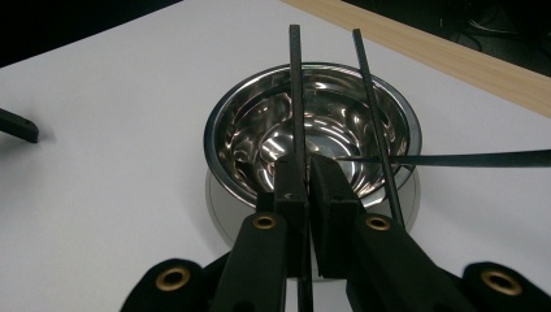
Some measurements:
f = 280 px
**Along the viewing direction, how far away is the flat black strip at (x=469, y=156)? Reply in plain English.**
Estimated at 5.3in.

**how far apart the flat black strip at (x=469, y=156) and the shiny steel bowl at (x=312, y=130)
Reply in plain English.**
Just about 4.7in.

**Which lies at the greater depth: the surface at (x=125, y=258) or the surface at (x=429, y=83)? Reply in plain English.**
I'd go with the surface at (x=429, y=83).

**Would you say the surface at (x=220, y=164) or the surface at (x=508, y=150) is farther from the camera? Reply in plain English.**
I'd go with the surface at (x=508, y=150).

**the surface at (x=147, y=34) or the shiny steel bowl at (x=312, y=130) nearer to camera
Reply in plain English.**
Looks like the shiny steel bowl at (x=312, y=130).

